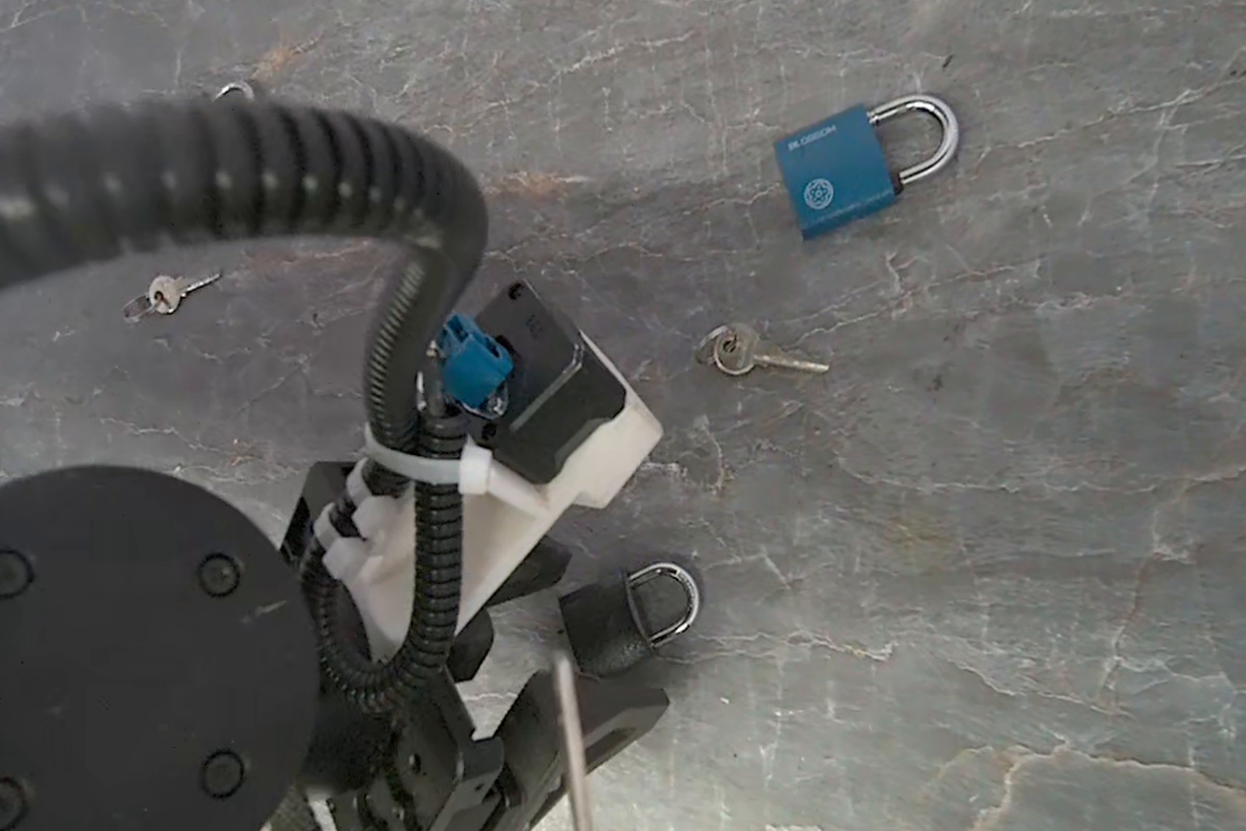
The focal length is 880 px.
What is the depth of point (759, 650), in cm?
31.5
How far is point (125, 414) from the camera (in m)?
0.431
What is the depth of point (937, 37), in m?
0.330
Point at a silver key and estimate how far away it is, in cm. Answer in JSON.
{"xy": [730, 353], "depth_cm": 33.5}
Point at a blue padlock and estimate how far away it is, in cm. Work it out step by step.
Location: (835, 166)
Edge pixels: (789, 191), (957, 120)
Apparent size = √((957 - 789)² + (191 - 120)²) = 182 px
True size ≈ 6.6 cm
Depth = focal length · true size / apparent size = 880 · 6.6 / 182 = 31.9 cm
